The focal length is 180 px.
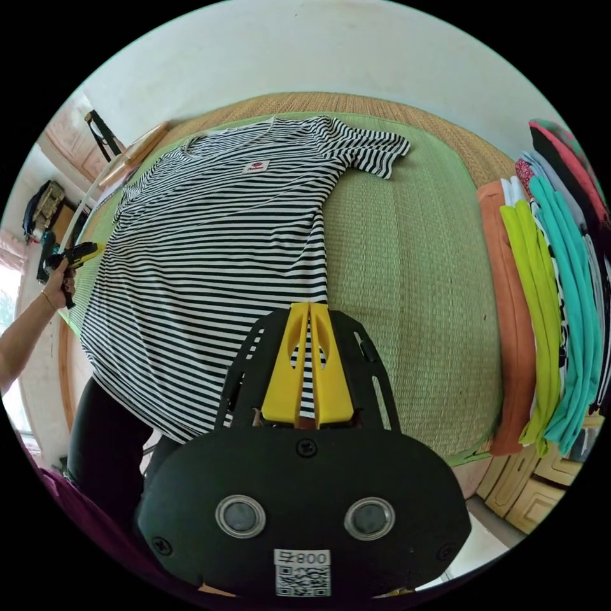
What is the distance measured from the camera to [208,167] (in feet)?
1.029

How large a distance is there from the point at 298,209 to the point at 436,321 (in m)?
0.245

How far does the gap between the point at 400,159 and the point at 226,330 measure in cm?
45.7

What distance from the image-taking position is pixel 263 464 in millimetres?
39

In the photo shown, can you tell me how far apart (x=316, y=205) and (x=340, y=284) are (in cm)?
12.8

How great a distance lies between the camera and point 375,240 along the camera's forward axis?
227 millimetres

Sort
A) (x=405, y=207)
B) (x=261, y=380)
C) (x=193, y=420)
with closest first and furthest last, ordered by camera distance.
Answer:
(x=261, y=380)
(x=193, y=420)
(x=405, y=207)

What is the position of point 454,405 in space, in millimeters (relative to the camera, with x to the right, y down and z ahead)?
(188, 124, 163)

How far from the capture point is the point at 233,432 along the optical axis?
0.046 metres

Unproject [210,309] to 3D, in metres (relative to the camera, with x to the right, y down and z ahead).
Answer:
(-0.128, 0.000, 0.211)

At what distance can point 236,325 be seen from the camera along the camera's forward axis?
202mm

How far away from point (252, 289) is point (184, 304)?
107mm

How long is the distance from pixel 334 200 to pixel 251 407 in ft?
0.947

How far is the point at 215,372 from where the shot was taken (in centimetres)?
18.6

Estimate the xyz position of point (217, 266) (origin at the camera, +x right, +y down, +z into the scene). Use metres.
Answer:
(-0.128, -0.060, 0.229)

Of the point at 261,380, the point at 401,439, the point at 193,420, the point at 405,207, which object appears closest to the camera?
the point at 401,439

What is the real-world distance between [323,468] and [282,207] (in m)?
0.288

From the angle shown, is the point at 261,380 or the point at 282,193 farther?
the point at 282,193

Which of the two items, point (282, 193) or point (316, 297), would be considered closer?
point (316, 297)

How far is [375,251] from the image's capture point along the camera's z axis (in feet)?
0.731

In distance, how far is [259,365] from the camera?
76mm

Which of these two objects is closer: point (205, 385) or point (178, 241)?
point (205, 385)

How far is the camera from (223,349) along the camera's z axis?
0.195 meters
